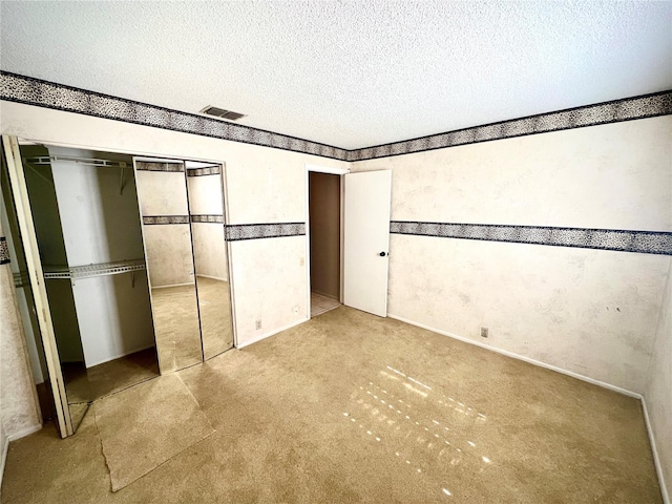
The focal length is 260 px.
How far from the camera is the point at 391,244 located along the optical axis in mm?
3676

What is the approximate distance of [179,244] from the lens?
2535 mm

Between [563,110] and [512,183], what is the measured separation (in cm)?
68

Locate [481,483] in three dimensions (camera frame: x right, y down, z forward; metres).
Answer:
(0.85, 1.35, 1.53)

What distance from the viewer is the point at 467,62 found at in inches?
61.5

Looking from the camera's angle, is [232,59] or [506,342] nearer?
[232,59]

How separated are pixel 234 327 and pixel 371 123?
2646mm

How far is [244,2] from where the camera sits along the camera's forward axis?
3.65 feet

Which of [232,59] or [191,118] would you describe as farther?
[191,118]

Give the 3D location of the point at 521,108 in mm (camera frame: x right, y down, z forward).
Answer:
(1628, -1259, 2297)

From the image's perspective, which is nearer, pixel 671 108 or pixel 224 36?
pixel 224 36

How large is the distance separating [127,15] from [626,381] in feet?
13.8

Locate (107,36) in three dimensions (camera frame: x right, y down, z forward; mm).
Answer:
(-1160, -1096, 1328)

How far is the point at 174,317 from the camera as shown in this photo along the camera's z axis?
2639 mm

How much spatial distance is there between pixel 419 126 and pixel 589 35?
1.56m

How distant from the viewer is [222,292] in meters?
2.88

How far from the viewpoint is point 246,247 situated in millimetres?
2912

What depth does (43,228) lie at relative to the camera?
2.27 m

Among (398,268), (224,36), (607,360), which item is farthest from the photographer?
(398,268)

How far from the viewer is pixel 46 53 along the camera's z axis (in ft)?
4.79

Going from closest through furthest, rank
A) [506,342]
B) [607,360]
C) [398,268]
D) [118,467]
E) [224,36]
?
[224,36], [118,467], [607,360], [506,342], [398,268]

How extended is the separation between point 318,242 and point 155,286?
2.75 meters

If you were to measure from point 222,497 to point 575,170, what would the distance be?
3536 mm
